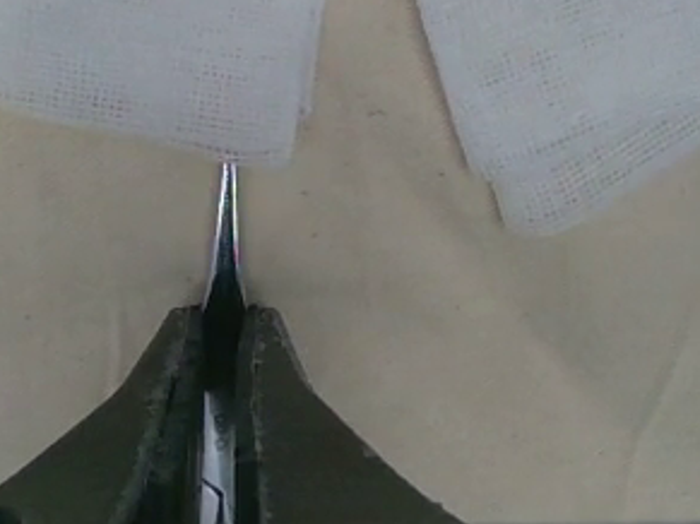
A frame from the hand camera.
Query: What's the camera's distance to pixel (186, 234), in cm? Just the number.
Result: 14.3
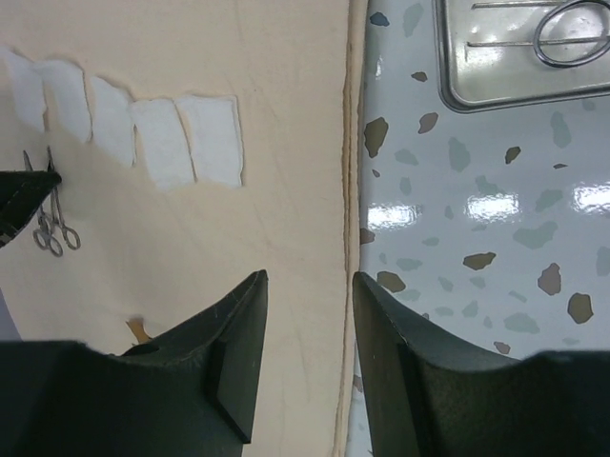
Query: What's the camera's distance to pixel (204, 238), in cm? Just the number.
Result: 33.0
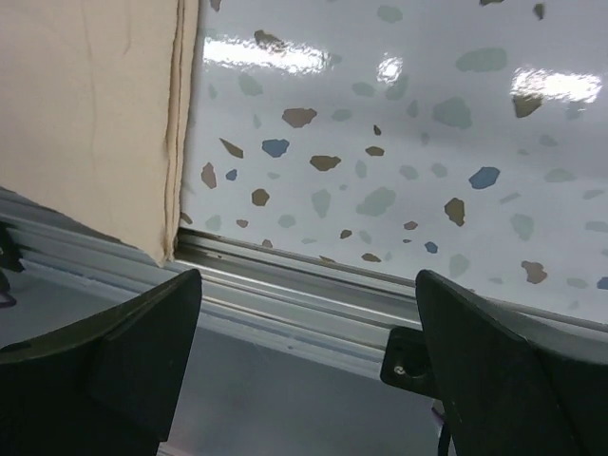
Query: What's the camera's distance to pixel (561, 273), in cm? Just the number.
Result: 21.9
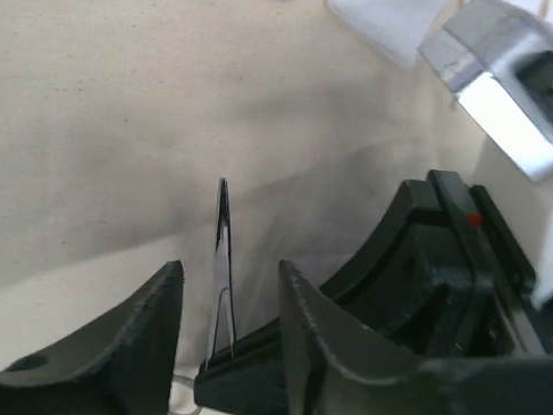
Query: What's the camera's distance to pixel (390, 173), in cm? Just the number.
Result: 20.3
